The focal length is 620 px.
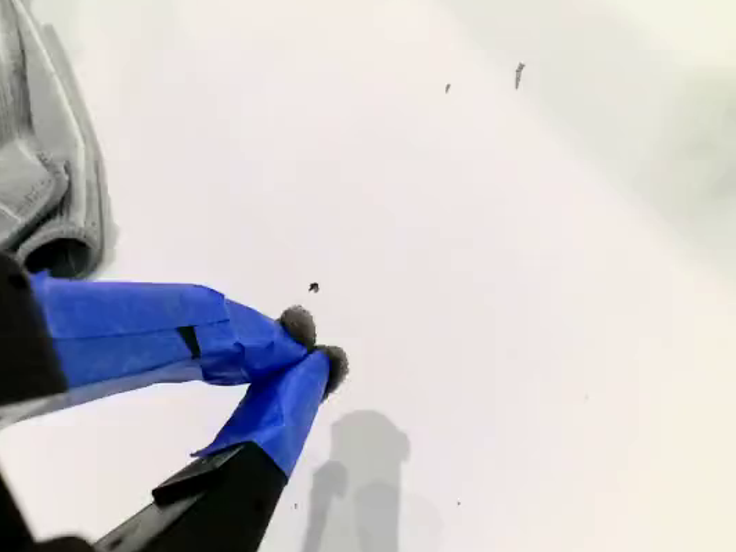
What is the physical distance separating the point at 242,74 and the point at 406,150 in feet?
0.335

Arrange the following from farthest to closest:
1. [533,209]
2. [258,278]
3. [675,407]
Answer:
1. [258,278]
2. [533,209]
3. [675,407]

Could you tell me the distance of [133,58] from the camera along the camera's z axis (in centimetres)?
32.4

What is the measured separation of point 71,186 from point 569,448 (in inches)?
9.73

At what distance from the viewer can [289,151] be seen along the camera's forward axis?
0.771 ft

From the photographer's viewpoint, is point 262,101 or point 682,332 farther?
point 262,101

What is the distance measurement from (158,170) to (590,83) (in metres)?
0.177

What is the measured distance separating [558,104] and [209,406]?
142mm

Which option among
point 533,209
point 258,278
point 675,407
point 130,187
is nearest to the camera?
point 675,407

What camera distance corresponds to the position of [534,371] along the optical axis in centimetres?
15.5

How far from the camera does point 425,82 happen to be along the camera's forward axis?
0.215 metres

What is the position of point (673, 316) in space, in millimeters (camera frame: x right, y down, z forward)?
(71, 9, 145)

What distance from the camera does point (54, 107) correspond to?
0.333 metres

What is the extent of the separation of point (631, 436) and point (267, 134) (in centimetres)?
17.0

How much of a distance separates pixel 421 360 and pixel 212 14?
0.219 meters

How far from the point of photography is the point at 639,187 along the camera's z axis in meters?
0.162

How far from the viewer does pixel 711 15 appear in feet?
0.559

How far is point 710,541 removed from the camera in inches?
4.92

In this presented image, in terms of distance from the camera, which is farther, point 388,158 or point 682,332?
point 388,158

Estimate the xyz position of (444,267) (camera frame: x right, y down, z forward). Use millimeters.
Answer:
(22, -2, 180)

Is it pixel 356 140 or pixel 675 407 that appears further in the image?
pixel 356 140

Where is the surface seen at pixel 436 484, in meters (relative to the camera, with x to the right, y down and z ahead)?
(0.017, 0.052, 0.155)

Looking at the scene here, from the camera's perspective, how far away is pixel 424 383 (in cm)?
16.8
